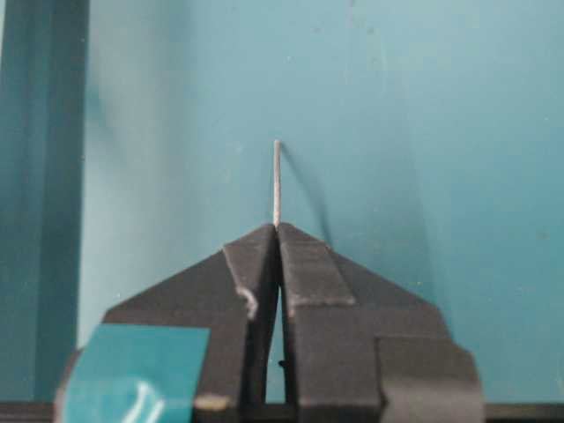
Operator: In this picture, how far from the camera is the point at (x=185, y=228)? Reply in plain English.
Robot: Looks like 19.9 cm.
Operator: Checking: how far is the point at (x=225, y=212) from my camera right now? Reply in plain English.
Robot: It's 19.9 cm away.
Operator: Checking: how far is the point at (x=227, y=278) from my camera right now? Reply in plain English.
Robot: About 9.6 cm from the camera.
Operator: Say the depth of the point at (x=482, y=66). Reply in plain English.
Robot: It's 20.5 cm away.
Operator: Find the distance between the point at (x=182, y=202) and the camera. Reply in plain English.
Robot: Approximately 20.1 cm.
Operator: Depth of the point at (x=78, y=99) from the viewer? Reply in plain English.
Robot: That's 21.4 cm.
